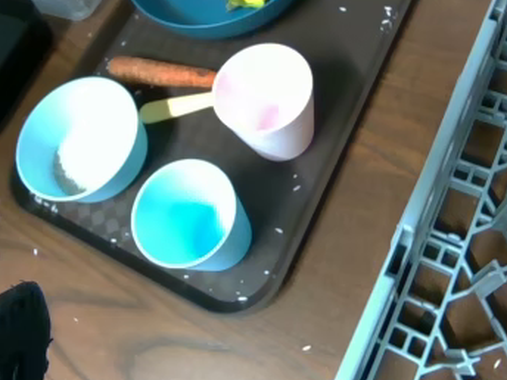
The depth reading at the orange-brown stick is 47 cm.
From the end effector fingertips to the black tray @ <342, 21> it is 41 cm.
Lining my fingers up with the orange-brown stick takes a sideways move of 13 cm to the left.
